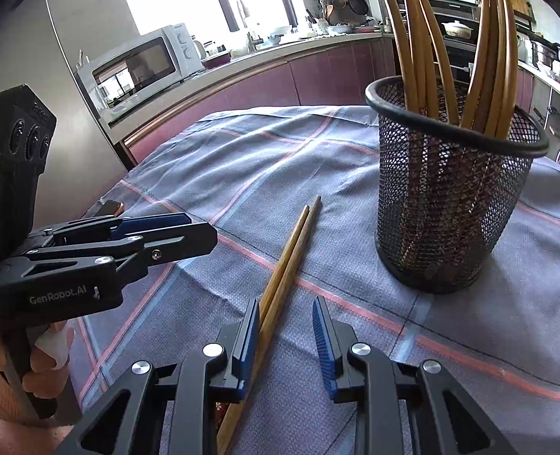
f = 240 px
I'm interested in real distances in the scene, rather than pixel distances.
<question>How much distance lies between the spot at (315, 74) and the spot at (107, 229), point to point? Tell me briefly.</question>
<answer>Somewhere around 118.6 centimeters.</answer>
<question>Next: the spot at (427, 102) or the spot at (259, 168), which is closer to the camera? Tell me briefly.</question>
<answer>the spot at (427, 102)</answer>
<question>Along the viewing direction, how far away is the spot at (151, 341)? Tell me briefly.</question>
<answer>14.0 centimeters, roughly.</answer>
